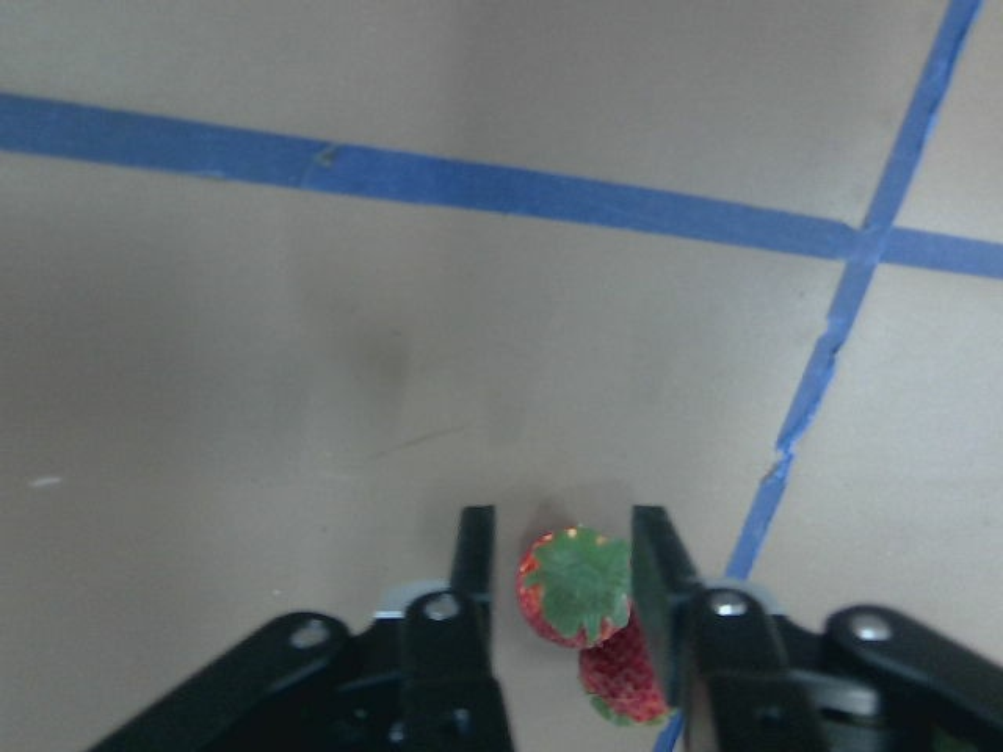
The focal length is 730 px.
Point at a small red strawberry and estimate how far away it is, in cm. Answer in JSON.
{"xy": [572, 583], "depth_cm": 18.0}
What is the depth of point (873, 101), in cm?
14.9
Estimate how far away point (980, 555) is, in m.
0.258
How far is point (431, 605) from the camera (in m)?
0.112
